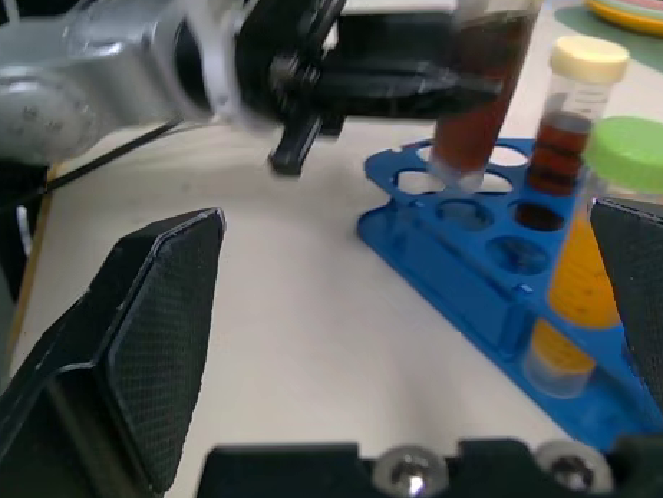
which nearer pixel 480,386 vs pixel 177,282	pixel 177,282
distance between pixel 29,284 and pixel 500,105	23.6 centimetres
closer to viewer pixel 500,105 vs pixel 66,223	pixel 500,105
